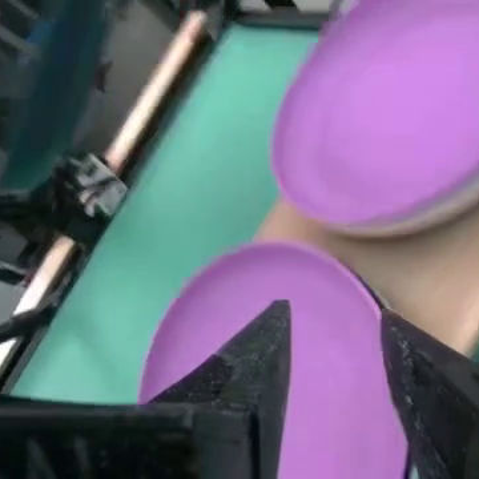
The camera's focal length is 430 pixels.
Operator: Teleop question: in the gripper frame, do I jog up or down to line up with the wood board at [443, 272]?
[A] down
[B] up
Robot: A
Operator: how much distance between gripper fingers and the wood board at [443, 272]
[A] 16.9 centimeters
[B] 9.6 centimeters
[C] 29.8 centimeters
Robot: A
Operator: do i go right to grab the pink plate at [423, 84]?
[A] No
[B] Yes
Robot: B
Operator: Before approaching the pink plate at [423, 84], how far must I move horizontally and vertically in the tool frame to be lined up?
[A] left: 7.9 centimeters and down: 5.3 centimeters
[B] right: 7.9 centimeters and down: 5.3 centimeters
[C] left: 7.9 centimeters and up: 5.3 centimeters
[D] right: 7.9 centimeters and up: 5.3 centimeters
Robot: D
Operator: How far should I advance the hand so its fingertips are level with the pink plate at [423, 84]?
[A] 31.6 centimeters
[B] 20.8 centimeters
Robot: B
